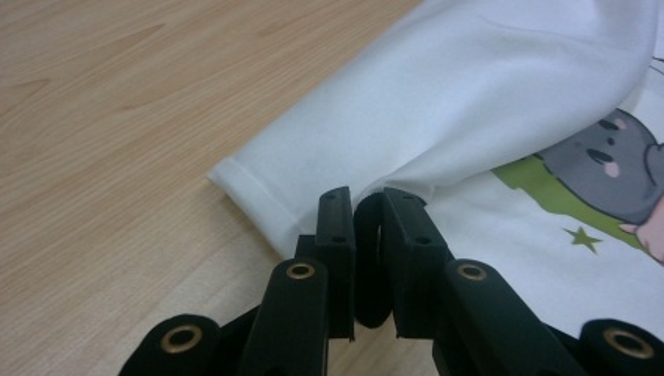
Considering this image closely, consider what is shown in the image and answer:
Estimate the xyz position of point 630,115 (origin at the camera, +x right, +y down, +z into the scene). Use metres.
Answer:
(0.158, -0.039, 0.178)

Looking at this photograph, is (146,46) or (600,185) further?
(146,46)

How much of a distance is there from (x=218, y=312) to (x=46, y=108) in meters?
0.15

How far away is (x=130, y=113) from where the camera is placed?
0.568ft

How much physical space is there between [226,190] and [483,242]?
0.10 meters

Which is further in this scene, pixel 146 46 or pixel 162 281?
pixel 146 46

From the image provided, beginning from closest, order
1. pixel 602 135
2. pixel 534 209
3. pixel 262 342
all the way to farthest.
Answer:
1. pixel 262 342
2. pixel 534 209
3. pixel 602 135

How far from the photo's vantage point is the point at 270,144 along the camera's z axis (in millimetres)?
134

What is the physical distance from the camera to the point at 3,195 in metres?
0.14

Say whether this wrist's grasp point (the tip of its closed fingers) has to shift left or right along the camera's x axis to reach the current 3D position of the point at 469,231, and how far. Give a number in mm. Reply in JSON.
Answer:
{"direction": "right", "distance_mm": 39}

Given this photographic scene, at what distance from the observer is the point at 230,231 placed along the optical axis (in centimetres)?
13.9

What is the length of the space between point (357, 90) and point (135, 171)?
4.25 inches

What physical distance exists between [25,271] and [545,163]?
222 millimetres

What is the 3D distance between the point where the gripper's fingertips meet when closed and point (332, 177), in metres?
0.02

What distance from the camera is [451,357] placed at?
0.209ft

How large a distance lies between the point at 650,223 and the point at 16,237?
0.26m

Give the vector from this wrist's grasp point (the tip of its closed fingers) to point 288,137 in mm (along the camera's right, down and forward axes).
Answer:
(-27, -28, 24)

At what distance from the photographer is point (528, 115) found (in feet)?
0.47

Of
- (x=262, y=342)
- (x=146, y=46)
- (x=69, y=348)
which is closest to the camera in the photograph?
(x=262, y=342)

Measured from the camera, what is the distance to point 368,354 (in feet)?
0.38

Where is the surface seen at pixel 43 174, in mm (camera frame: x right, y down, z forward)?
(-130, -6, 151)

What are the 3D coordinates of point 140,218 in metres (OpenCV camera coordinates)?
(-0.080, 0.013, 0.141)

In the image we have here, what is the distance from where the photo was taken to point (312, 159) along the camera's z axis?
0.13m

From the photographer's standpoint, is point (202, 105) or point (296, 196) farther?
point (202, 105)

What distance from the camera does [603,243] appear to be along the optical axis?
0.448 ft

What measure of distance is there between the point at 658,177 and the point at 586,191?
39mm

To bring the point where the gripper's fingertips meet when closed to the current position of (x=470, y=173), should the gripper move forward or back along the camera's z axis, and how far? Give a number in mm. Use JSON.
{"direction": "forward", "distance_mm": 21}
